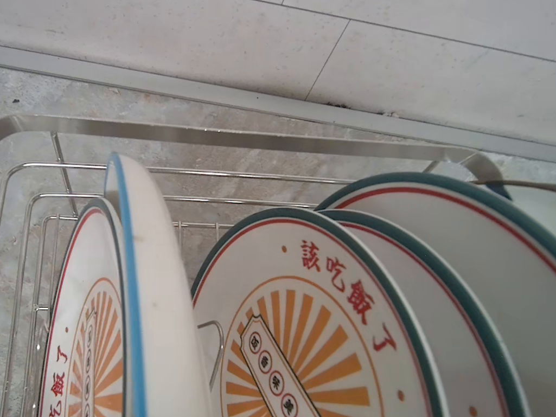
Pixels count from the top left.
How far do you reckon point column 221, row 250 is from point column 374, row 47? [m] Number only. 0.245
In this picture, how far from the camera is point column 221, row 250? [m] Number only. 0.228
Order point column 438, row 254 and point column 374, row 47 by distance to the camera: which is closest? point column 438, row 254
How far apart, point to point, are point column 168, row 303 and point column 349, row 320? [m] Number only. 0.103
